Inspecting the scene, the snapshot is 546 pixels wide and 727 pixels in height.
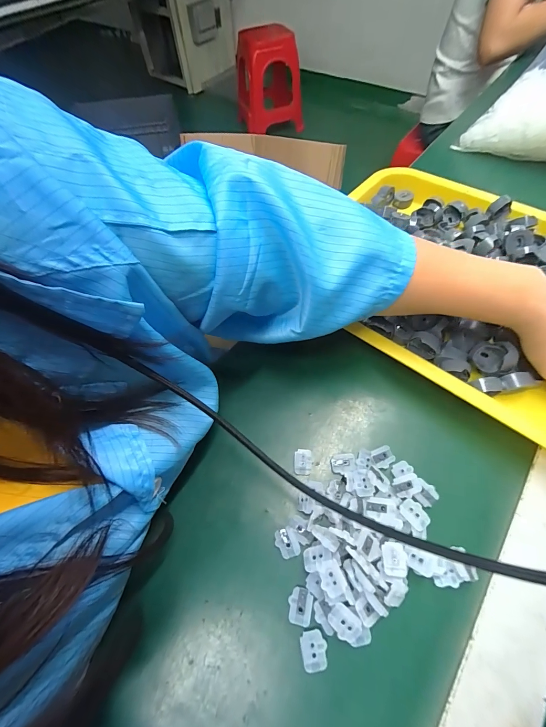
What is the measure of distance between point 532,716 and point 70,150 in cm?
41.5

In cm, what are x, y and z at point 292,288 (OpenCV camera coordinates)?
(1.6, -6.0, 24.2)

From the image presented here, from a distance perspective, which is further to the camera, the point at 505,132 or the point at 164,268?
the point at 505,132

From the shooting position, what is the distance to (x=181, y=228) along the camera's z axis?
0.178 meters

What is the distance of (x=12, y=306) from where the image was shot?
0.491ft

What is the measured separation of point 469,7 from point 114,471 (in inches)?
50.23

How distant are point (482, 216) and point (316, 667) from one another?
49.6 centimetres

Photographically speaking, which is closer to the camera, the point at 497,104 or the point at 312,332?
the point at 312,332

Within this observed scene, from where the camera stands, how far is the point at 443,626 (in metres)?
0.215

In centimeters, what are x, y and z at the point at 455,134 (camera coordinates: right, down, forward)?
(32.9, -41.3, 54.6)

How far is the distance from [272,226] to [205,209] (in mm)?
46

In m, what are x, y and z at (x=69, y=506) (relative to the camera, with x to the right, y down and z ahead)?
(-0.119, 0.084, 0.178)

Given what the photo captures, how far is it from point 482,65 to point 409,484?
1.105 m

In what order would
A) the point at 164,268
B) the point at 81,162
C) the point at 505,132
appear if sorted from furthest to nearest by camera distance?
the point at 505,132 → the point at 164,268 → the point at 81,162

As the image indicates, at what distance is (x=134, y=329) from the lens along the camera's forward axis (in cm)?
17.7

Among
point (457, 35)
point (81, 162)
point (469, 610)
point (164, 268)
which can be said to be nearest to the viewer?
point (81, 162)

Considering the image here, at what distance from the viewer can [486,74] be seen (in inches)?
31.61

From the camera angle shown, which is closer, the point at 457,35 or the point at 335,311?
the point at 335,311

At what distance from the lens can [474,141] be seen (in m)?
0.509

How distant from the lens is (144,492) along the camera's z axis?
20.2 centimetres

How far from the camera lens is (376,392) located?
310 mm

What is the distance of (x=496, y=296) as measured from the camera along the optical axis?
0.779 ft

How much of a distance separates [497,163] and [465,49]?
0.591 meters
